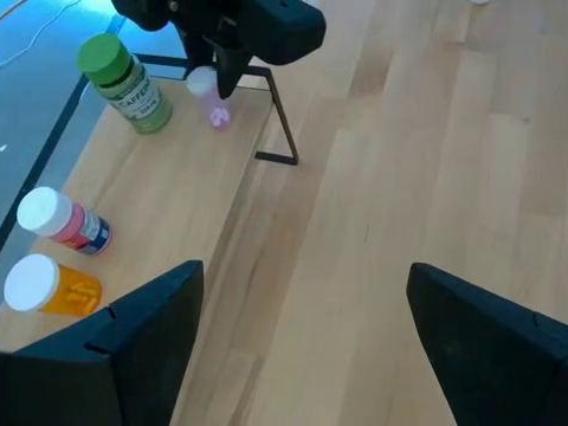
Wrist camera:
Distance from the fingertips to the white cap at pixel <30, 288>: 0.274 meters.
With the gripper as reference, the pink bottle at pixel <201, 78> sits to the left.
Measured along the approach axis, the fingertips are short of the pink bottle at pixel <201, 78> by 0.274 meters.
